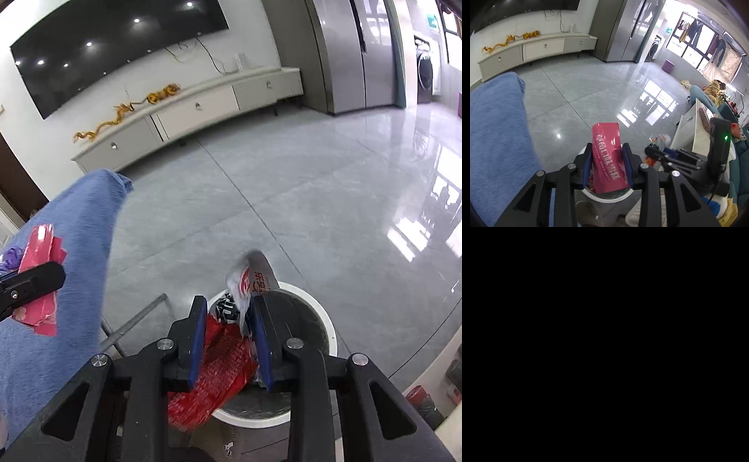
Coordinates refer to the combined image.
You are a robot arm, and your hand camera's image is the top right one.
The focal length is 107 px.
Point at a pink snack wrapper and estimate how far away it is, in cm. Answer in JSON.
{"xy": [608, 157], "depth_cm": 9.6}
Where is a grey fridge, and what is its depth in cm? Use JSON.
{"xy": [621, 29], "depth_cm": 120.7}
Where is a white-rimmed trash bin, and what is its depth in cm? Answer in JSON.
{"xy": [609, 198], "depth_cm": 29.5}
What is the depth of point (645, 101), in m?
1.20
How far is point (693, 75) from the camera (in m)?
2.30
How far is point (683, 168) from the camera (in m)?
0.11
